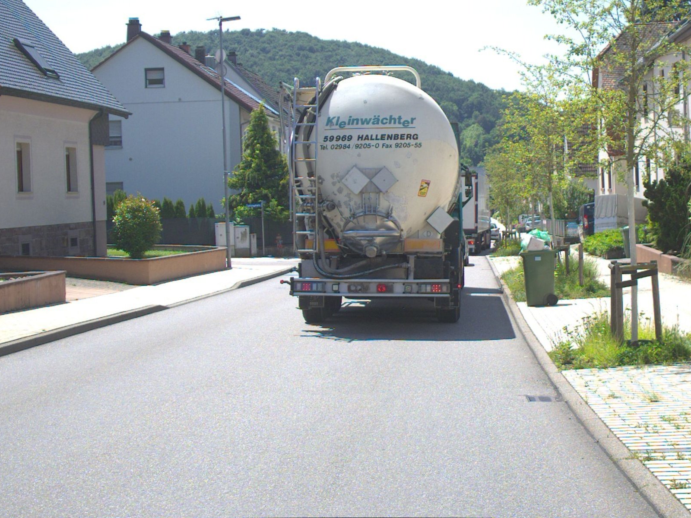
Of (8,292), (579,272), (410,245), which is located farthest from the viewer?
(579,272)

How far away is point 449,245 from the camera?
2140cm

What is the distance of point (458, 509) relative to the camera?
26.8 ft

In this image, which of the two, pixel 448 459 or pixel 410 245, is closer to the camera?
pixel 448 459

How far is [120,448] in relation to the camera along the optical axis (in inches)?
413

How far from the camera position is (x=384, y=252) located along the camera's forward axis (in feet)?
68.7

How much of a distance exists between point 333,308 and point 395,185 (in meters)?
3.05

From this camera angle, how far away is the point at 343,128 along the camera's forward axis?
21014 mm

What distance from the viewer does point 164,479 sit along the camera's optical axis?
9138 mm

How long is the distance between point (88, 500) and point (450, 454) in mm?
2739

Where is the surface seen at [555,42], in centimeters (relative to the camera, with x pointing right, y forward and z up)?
(227, 1594, 232)

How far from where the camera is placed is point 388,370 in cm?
1622

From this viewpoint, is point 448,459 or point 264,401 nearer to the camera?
point 448,459

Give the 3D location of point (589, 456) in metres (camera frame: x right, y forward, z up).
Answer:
(1.64, 9.94, -1.32)

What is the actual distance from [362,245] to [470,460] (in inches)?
461

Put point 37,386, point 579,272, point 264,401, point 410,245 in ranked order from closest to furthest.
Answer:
point 264,401 → point 37,386 → point 410,245 → point 579,272

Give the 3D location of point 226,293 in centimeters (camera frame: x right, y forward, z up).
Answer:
(-270, 3361, -78)

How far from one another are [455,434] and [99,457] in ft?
8.84

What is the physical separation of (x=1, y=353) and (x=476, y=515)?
10928mm

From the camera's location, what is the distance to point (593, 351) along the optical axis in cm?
1661

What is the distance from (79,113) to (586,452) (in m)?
34.1

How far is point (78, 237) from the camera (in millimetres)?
42448

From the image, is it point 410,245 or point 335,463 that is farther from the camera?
point 410,245
